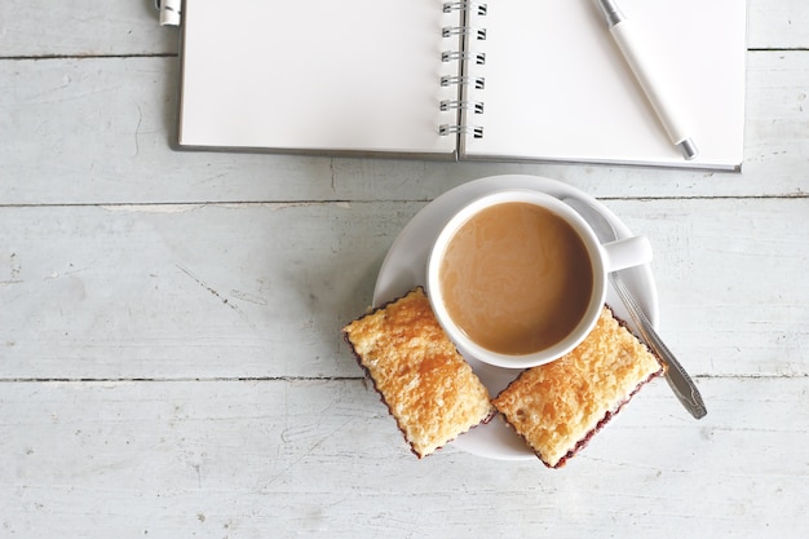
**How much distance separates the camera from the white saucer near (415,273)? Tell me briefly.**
That's 63.2 cm.

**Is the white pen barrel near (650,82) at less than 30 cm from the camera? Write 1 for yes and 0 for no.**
0

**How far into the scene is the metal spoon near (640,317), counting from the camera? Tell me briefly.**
Close to 62.0 cm.

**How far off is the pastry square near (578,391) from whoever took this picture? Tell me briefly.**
Around 61.0 cm.

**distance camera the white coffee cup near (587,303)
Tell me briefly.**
That's 59.6 cm.

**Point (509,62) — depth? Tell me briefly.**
Close to 64.6 cm.

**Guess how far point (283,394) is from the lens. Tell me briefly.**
Estimated at 67.0 cm.

